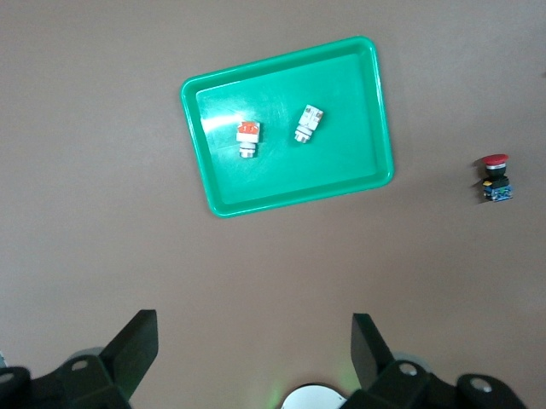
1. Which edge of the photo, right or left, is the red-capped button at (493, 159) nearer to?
right
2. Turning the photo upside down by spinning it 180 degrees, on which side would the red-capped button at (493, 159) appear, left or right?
left
